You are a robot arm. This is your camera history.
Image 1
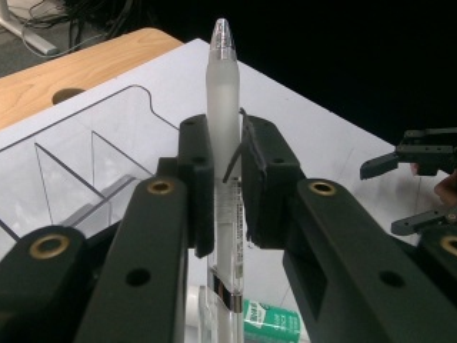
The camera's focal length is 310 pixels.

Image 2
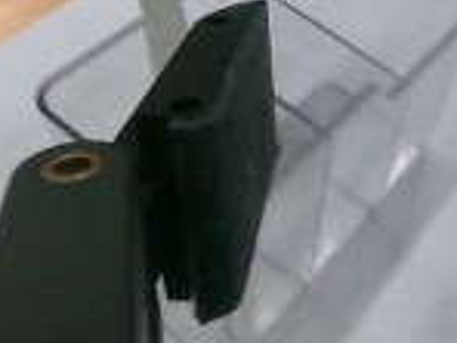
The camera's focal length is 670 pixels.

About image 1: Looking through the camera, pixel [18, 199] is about 171 millimetres away.
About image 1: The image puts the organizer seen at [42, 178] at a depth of 177 millimetres.
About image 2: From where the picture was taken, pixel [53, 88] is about 173 millimetres away.
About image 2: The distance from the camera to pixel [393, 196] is 268 millimetres.
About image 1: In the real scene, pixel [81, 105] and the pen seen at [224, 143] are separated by 292 millimetres, point to point.
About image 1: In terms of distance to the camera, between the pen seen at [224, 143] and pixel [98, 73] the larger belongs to pixel [98, 73].
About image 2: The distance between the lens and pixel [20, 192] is 79 millimetres.
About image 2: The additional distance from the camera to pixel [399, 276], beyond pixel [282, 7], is 35 millimetres.
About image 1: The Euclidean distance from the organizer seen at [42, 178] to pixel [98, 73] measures 286 millimetres.
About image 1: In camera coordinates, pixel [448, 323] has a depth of 48 millimetres.
